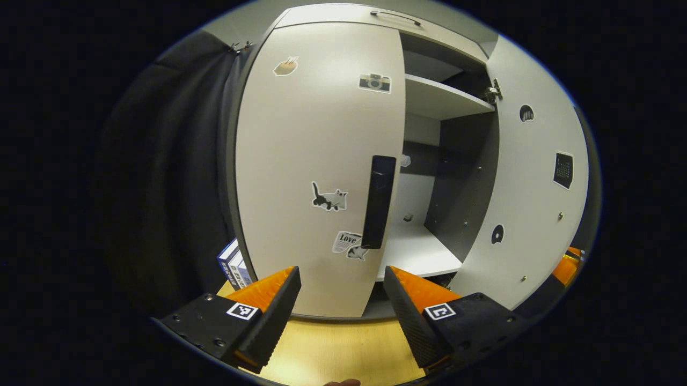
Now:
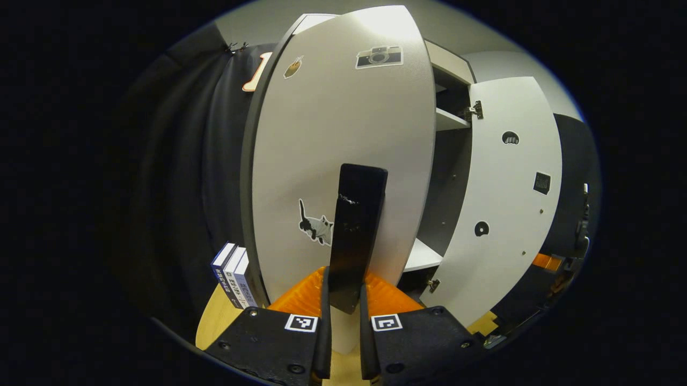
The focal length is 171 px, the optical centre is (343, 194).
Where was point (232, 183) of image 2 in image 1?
hidden
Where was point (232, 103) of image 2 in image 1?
hidden
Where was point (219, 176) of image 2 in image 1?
hidden
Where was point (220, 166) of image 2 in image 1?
hidden
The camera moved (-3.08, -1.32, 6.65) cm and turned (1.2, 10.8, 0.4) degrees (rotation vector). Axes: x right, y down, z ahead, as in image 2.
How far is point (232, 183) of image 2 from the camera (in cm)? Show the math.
Match in image 1: hidden, so can't triangulate
Estimated depth ≈ 56.3 cm
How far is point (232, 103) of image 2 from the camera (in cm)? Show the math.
Match in image 1: hidden, so can't triangulate
Estimated depth ≈ 47.9 cm
